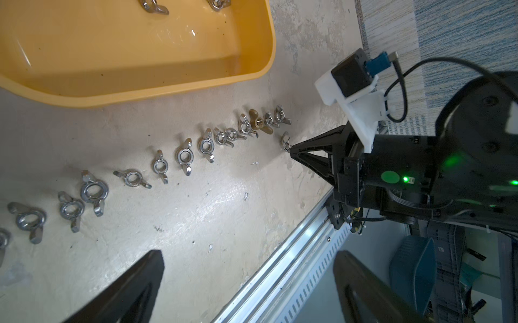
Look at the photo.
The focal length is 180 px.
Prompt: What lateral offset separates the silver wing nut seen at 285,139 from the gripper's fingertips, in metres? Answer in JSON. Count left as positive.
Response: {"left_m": -0.062}

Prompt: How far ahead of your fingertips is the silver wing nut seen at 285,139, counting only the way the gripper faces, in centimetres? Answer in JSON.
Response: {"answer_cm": 23.8}

